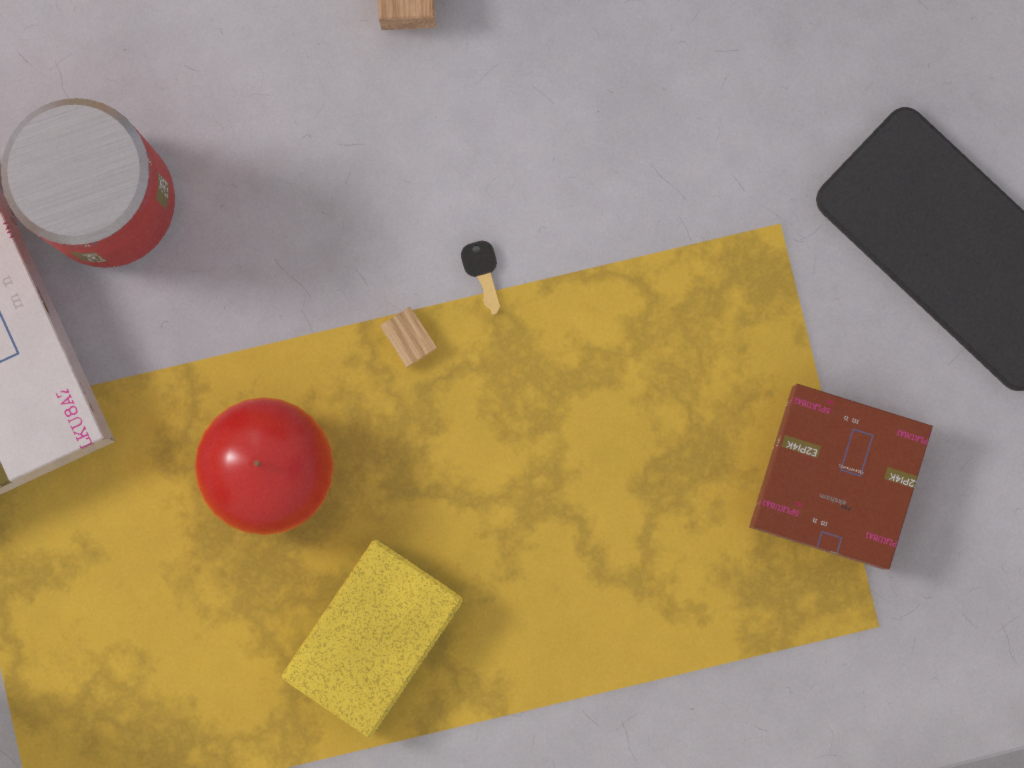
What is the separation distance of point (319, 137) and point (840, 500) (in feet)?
1.119

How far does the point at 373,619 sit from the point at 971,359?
0.350 m

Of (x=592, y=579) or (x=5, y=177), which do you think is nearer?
(x=5, y=177)

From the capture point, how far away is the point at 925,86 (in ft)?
4.657

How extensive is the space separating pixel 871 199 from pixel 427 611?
1.064 feet

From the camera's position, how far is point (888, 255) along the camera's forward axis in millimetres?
1405

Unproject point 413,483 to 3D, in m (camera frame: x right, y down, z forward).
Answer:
(-0.053, 0.053, 1.404)

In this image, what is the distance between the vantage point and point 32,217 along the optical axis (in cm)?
130.4

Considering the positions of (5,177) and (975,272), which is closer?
(5,177)

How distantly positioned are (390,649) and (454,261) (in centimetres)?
21.2

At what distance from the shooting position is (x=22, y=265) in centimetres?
137.2

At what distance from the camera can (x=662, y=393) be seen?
4.617ft

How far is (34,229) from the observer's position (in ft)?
4.286

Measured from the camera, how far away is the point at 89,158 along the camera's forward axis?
4.286 feet

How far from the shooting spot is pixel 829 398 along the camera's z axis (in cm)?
137.9

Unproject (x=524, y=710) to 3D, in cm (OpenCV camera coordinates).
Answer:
(0.7, 17.4, 139.6)
